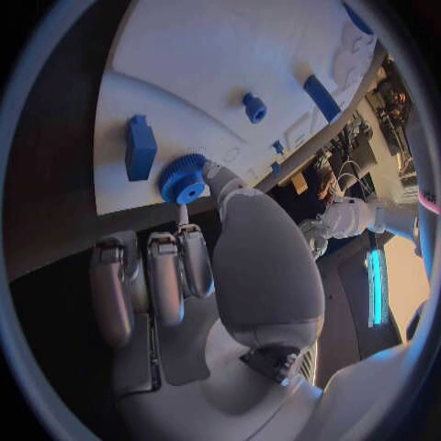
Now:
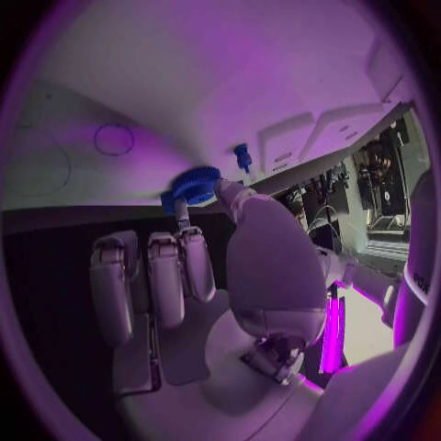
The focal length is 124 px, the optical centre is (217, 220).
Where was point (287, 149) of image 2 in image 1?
[301, 132]
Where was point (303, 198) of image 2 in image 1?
[330, 162]
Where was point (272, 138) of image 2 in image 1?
[291, 133]
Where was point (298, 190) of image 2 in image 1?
[323, 156]
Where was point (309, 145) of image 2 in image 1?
[313, 125]
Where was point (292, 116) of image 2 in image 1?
[298, 118]
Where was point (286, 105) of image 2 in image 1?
[294, 116]
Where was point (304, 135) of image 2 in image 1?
[308, 122]
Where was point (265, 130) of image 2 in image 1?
[286, 130]
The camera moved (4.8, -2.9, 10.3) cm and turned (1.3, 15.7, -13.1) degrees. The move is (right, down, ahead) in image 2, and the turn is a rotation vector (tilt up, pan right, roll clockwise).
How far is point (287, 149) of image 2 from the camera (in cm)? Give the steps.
Same point in image 1: (301, 132)
Lens distortion: too large to triangulate
Estimated depth ≈ 11.8 cm
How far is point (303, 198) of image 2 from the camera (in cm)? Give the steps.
Same point in image 1: (330, 162)
Lens distortion: too large to triangulate
Estimated depth ≈ 120.5 cm
